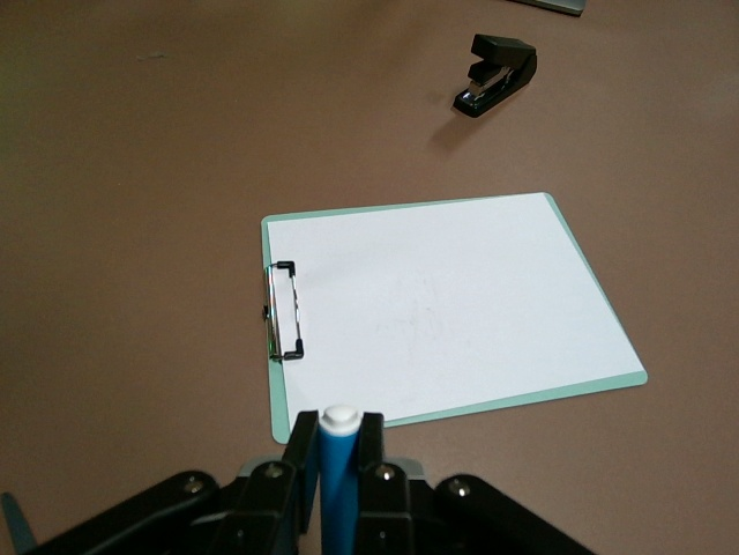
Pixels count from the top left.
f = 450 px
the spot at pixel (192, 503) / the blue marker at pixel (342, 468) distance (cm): 5.5
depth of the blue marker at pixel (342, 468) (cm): 14.7
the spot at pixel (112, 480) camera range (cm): 30.2
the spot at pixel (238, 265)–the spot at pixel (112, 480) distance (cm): 19.3
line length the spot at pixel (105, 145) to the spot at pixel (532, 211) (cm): 47.2
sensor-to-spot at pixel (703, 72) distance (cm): 66.0
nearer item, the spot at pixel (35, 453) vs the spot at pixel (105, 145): spot at pixel (35, 453)
